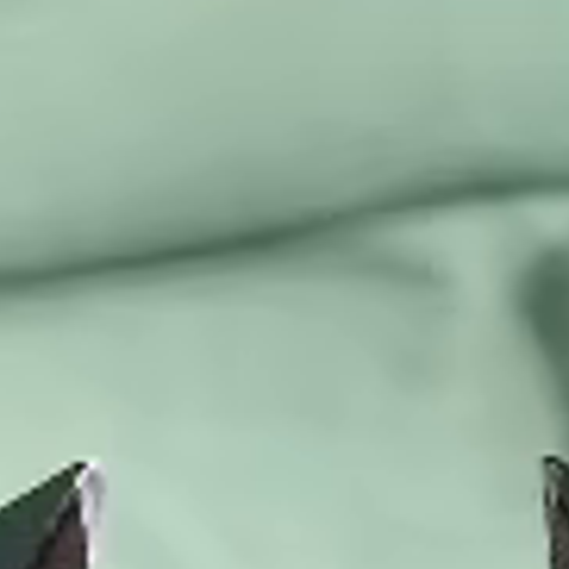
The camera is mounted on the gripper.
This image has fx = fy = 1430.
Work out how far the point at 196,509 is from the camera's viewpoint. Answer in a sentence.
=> From the lens, the point at 196,509 is about 32.9 cm away.
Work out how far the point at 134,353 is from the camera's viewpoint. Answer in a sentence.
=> From the lens, the point at 134,353 is about 32.6 cm away.
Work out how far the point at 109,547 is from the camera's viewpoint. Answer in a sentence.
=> From the lens, the point at 109,547 is about 33.7 cm away.
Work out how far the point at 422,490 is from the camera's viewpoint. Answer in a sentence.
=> From the lens, the point at 422,490 is about 31.2 cm away.
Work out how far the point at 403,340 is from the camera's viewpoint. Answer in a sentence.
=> From the lens, the point at 403,340 is about 30.7 cm away.
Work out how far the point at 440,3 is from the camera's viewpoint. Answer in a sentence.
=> From the lens, the point at 440,3 is about 29.2 cm away.
